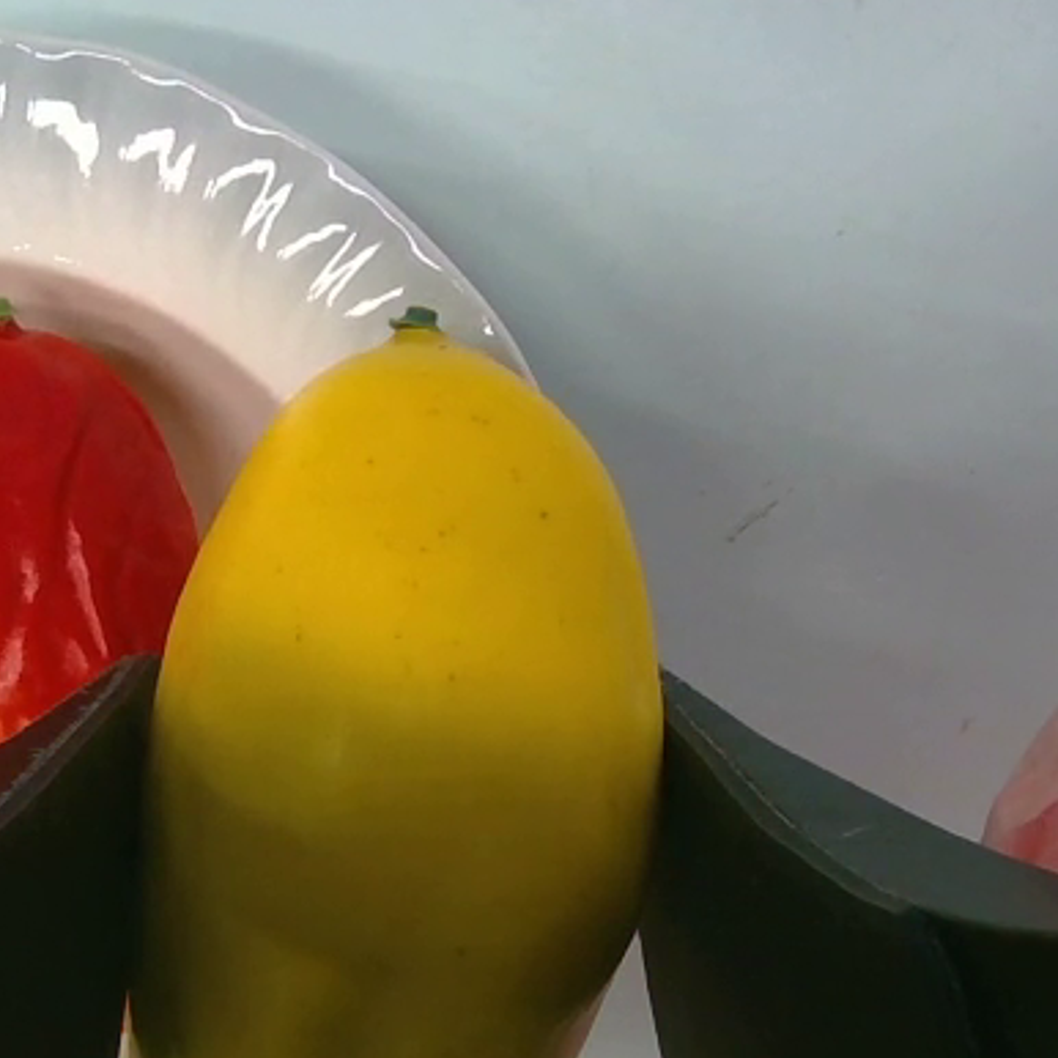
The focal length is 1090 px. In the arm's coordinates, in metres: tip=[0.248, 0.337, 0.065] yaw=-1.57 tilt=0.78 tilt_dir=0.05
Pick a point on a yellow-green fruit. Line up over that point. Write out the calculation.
Yellow-green fruit: at (412, 722)
Going straight down, the gripper lands at: (376, 665)
Error right in the image: about 0.006 m
Error up in the image: about 0.005 m (measured parallel to the ground, though from here the point appears below the landing spot)
Image right, in the arm's axes = (cos(yaw), sin(yaw)) = (cos(-1.57), sin(-1.57)) = (0.001, -1.000)
Image up, in the arm's axes = (-sin(yaw), cos(yaw)) = (1.000, 0.001)
Move = error right * image right + error up * image up = 0.006 * (0.001, -1.000) + 0.005 * (1.000, 0.001) = (0.005, -0.006) m
Goal = tip + move = (0.248, 0.337) + (0.005, -0.006) = (0.253, 0.331) m
Length of the move = sqrt(0.005^2 + (-0.006)^2) = 0.008 m
Lined up before moving (within 0.02 m)? 0.008 < 0.02, so yes
